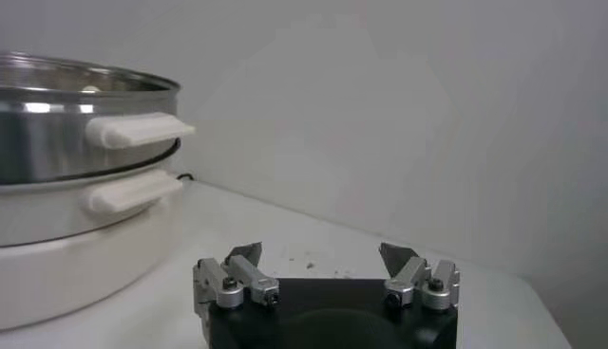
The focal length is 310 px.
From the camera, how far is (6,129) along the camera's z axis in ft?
0.73

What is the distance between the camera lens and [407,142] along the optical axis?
0.52 meters

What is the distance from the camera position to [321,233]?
55.1 cm

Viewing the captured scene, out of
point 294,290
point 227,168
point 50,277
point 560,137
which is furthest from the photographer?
point 227,168

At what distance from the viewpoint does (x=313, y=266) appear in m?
0.46

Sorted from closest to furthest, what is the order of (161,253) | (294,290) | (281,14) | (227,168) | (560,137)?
(294,290) → (161,253) → (560,137) → (281,14) → (227,168)

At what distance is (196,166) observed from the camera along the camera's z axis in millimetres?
661

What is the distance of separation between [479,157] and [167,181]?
1.473ft

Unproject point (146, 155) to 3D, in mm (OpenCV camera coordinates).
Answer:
(-167, -22, 322)

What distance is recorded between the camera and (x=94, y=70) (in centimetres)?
45.3

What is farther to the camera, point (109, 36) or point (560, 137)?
point (109, 36)

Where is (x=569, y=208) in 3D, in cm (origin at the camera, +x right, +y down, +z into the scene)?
(39.8, 4.9, 46.8)

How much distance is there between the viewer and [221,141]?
62.5cm

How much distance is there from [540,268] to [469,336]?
0.23 metres

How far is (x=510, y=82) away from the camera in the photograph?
44.8 cm

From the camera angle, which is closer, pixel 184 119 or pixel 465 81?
pixel 465 81

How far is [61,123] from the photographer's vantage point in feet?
0.79

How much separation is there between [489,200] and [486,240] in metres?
0.07

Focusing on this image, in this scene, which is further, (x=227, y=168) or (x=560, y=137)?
(x=227, y=168)

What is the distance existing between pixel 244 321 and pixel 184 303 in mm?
260

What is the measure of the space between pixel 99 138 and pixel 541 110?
54.8 cm

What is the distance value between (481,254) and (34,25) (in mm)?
1046

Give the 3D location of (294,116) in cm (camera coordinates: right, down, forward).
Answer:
(-2.4, -10.8, 56.4)
